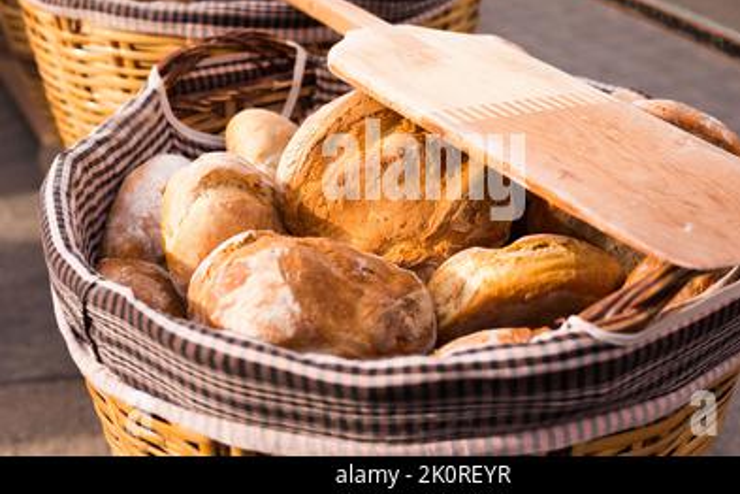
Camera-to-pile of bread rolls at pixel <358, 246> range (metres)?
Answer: 1.36 m
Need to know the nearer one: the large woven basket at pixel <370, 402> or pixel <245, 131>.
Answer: the large woven basket at pixel <370, 402>
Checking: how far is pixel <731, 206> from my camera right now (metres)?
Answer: 1.17 m
